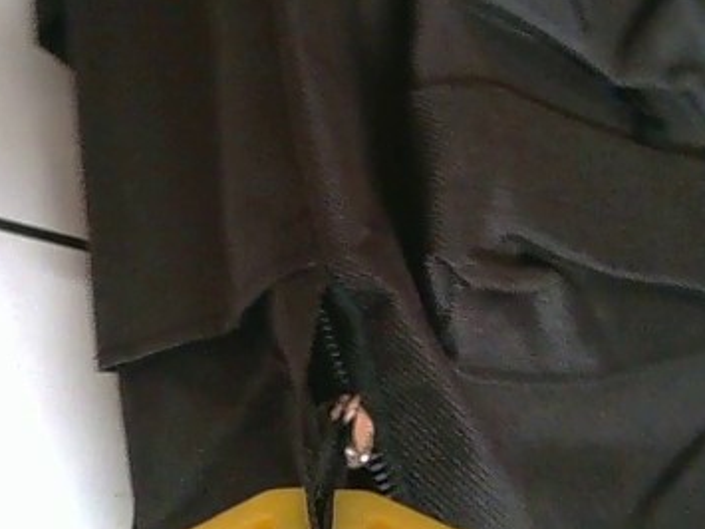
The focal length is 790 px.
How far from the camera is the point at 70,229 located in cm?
24.9

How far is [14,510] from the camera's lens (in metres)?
0.22

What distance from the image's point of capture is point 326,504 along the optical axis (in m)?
0.09

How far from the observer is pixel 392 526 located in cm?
8.2

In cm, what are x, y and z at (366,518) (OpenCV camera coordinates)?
(0.1, 2.7, 8.4)

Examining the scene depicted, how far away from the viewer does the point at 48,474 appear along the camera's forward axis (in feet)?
0.74

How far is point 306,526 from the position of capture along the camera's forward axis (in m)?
0.08

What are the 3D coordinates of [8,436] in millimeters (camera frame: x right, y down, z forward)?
(-100, 50, 223)

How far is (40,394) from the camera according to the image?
231 mm

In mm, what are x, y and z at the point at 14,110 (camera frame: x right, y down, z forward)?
(-111, -50, 250)

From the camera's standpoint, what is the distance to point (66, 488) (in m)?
0.23

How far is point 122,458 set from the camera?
0.783ft
